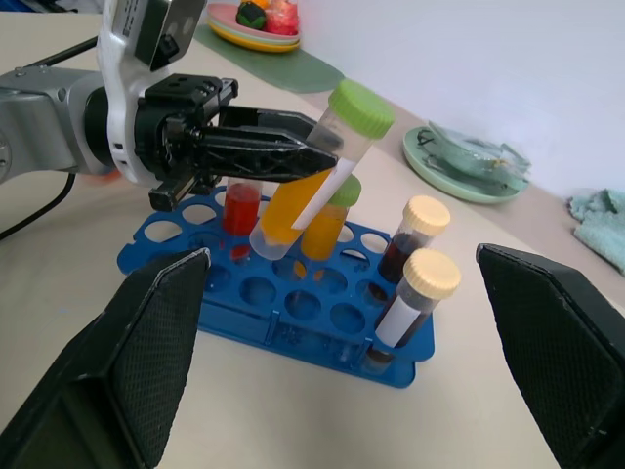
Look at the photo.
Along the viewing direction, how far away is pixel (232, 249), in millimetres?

It's about 308 mm away.

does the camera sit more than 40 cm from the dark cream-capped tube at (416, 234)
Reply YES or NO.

NO.

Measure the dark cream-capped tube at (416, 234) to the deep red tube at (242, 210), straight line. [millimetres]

Estimated: 135 mm.

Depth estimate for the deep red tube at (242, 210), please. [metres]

Depth: 0.306 m.

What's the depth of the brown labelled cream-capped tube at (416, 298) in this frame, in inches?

Maybe 9.5 in.

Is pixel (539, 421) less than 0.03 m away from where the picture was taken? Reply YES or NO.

NO.

